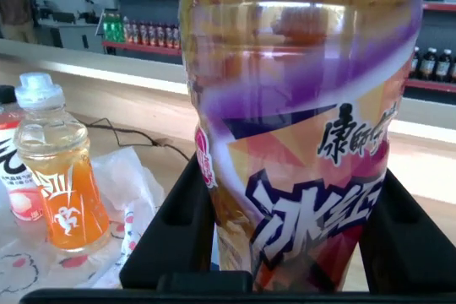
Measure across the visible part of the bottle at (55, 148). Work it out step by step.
True size ≈ 22.4 cm
Opposite edges: (30, 73), (89, 251)
Size in the image = √((89 - 30)² + (251 - 73)²) = 188 px
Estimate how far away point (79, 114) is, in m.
0.769
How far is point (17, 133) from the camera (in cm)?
29.4
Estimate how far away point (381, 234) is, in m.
0.080
